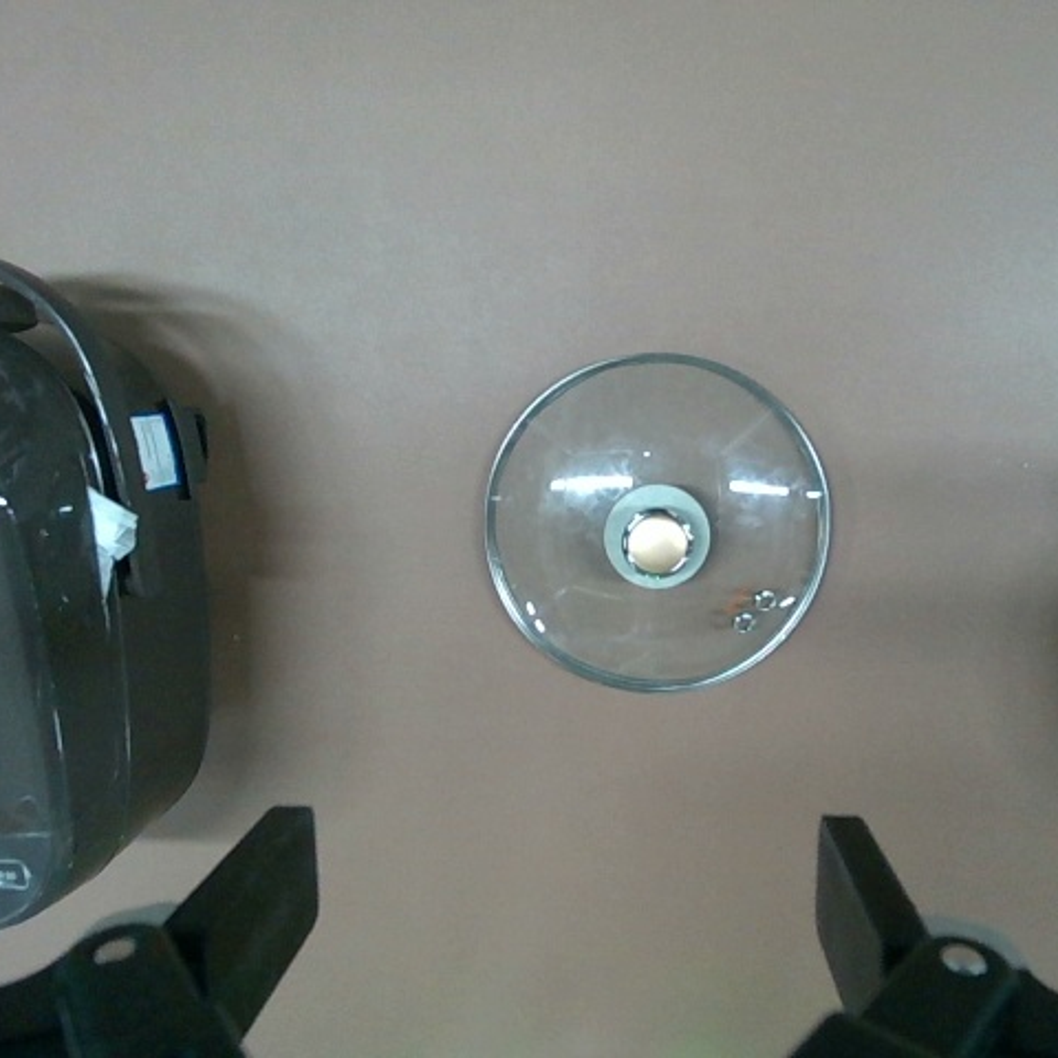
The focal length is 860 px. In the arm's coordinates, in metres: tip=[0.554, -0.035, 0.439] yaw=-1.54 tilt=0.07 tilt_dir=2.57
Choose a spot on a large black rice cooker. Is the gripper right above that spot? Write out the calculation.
Large black rice cooker: pixel (23, 664)
Spot straight below the gripper: (630, 547)
Offset right in the picture ≈ -0.306 m
Offset up in the picture ≈ -0.034 m
Picture right, in the arm's axes = (cos(yaw), sin(yaw)) = (cos(-1.54), sin(-1.54)) = (0.031, -1.000)
Picture up, in the arm's axes = (-sin(yaw), cos(yaw)) = (1.000, 0.031)
Move = offset right · picture right + offset up · picture up = -0.306 · (0.031, -1.000) + (-0.034) · (1.000, 0.031) = (-0.043, 0.305) m
New position = tip + move = (0.554, -0.035) + (-0.043, 0.305) = (0.511, 0.270) m
Length of the move = √((-0.043)² + 0.305²) = 0.308 m
Lined up (within 0.02 m)? 0.308 ≥ 0.02, so no
